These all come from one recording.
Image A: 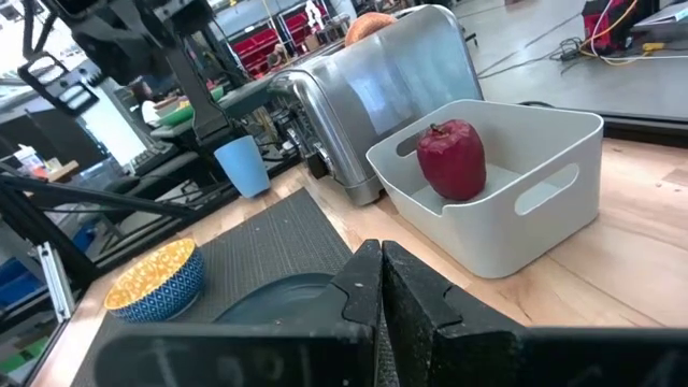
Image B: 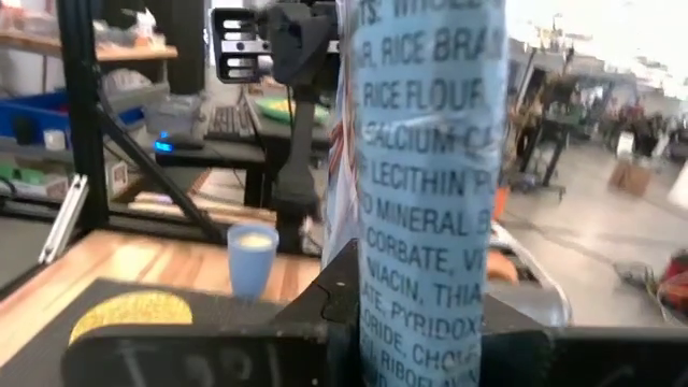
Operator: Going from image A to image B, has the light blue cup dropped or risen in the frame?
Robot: dropped
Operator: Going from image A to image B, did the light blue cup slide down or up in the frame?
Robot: down
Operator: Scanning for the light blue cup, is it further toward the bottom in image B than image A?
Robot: yes
